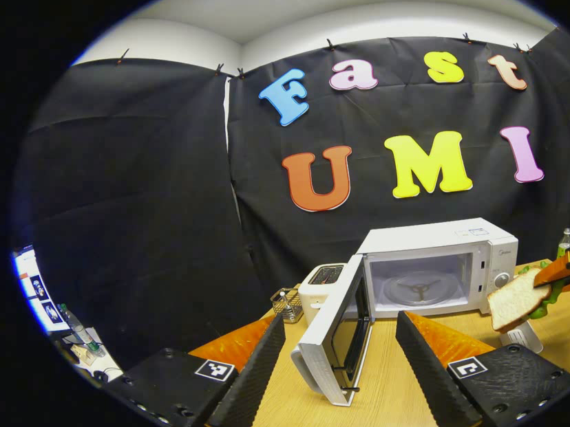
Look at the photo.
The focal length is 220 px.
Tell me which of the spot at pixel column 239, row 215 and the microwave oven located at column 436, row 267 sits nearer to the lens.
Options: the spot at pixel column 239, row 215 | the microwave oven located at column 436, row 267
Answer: the microwave oven located at column 436, row 267
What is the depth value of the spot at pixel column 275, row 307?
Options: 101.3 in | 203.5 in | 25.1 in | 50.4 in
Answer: 25.1 in
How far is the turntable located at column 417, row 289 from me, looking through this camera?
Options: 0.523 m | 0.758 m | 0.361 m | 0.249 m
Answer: 0.523 m
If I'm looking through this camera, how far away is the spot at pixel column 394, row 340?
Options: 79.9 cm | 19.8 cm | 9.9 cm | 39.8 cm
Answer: 39.8 cm
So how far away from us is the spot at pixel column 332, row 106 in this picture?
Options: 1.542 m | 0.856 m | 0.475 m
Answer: 0.856 m
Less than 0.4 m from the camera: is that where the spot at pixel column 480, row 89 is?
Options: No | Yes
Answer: No
